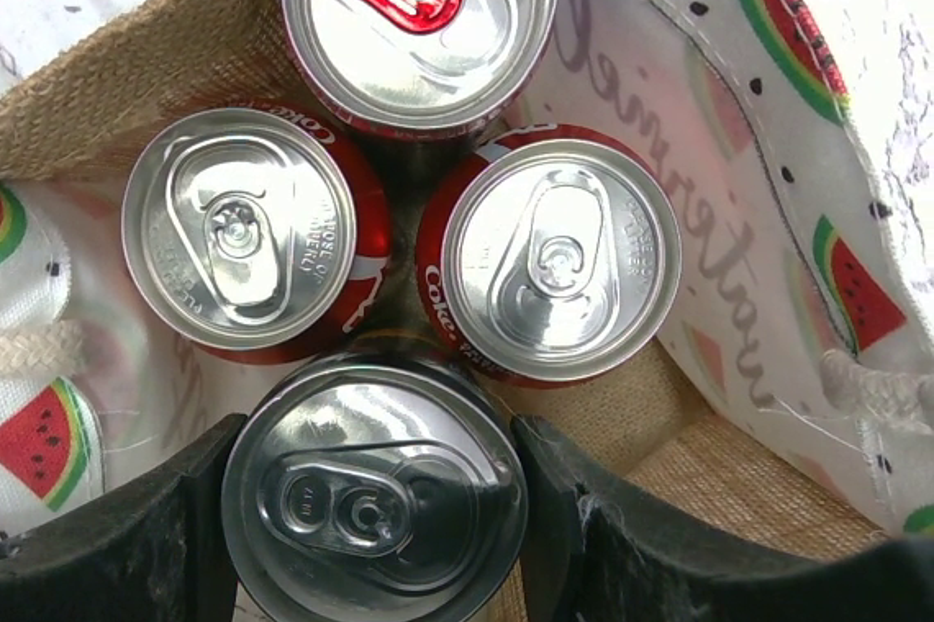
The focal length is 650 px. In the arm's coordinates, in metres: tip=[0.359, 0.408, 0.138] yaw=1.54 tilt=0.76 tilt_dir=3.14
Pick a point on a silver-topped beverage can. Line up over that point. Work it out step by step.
Silver-topped beverage can: pixel (374, 441)
Spot straight below the gripper: (383, 424)
Offset right in the picture ≈ 0.000 m
Offset up in the picture ≈ 0.005 m (as if seen from straight overhead; perspective puts the point's pixel below the landing spot)
Picture right, in the arm's axes = (cos(yaw), sin(yaw)) = (cos(1.54), sin(1.54)) = (0.031, 1.000)
Picture up, in the arm's axes = (-sin(yaw), cos(yaw)) = (-1.000, 0.031)
Move = offset right × picture right + offset up × picture up = 0.000 × (0.031, 1.000) + 0.005 × (-1.000, 0.031) = (-0.005, 0.000) m
Target = tip + move = (0.359, 0.408) + (-0.005, 0.000) = (0.354, 0.408) m
Distance to move = √((-0.005)² + 0.000²) = 0.005 m
Already lined up (within 0.02 m)? 0.005 < 0.02, so yes
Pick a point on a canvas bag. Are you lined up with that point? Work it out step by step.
Canvas bag: pixel (66, 97)
Spot straight below the gripper: (383, 424)
Offset right in the picture ≈ -0.059 m
Offset up in the picture ≈ 0.068 m
Picture right, in the arm's axes = (cos(yaw), sin(yaw)) = (cos(1.54), sin(1.54)) = (0.031, 1.000)
Picture up, in the arm's axes = (-sin(yaw), cos(yaw)) = (-1.000, 0.031)
Move = offset right × picture right + offset up × picture up = -0.059 × (0.031, 1.000) + 0.068 × (-1.000, 0.031) = (-0.070, -0.057) m
Target = tip + move = (0.359, 0.408) + (-0.070, -0.057) = (0.289, 0.351) m
Distance to move = √((-0.070)² + (-0.057)²) = 0.090 m
Lined up (within 0.02 m)? 0.090 ≥ 0.02, so no
